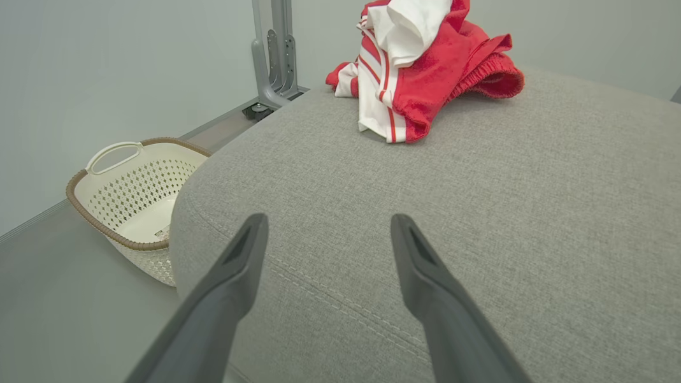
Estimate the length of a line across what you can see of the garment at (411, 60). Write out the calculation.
True size: about 16.7 cm
Edges: (336, 96), (480, 29)
Size in pixels = sqrt((480 - 336)^2 + (96 - 29)^2) = 159 px
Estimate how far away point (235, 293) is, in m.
0.078
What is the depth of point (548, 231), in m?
0.209
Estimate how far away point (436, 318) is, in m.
0.072
